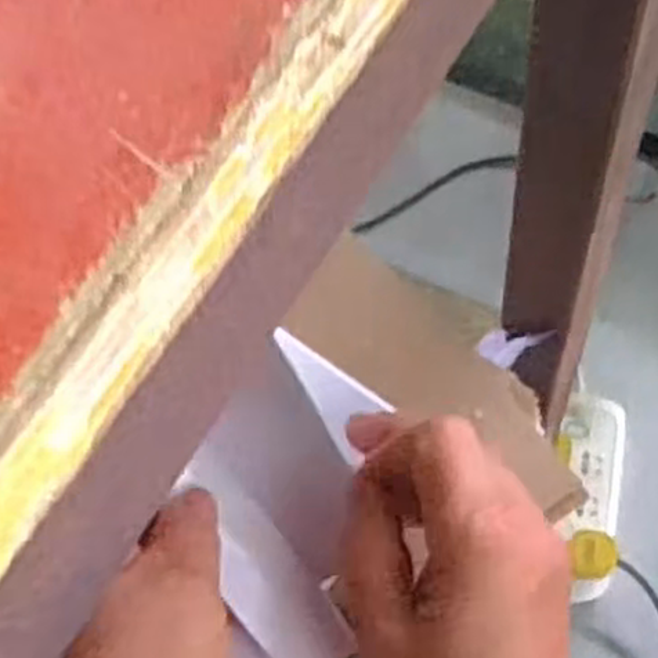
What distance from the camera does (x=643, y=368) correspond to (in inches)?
40.95

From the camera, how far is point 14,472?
0.245 feet

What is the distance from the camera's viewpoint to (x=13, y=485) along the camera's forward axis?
75 millimetres

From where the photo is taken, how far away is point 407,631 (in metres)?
0.314

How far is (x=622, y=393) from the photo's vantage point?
1.031 metres

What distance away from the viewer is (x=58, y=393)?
3.01 inches

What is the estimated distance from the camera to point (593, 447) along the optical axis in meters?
0.978

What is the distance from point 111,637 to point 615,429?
0.761 metres

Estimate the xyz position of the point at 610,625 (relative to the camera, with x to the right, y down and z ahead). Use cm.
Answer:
(26.0, 27.5, 90.9)

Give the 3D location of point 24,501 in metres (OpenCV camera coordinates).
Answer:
(-0.021, 0.012, 0.077)

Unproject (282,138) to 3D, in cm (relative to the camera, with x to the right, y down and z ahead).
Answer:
(-0.4, -1.6, 9.1)

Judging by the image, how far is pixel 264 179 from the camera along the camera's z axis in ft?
0.296

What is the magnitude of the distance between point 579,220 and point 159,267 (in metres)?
0.378

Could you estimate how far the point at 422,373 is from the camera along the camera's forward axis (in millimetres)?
444

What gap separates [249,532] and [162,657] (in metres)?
0.080
